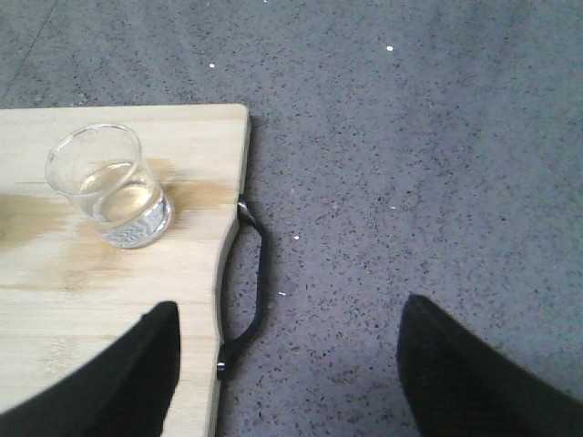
What's the depth to the spot at (334, 27), in centimetres? Reply in plain English.
=> 40.7 centimeters or so.
Now determine: the spot at (438, 370) or the spot at (159, 89), which is farther from the camera? Reply in plain English.
=> Farther: the spot at (159, 89)
I'm checking: the spot at (301, 401) further than 10 centimeters from the camera?
=> Yes
The spot at (170, 106) — depth, in centimetres? Reply in plain English.
=> I'd estimate 33.9 centimeters.
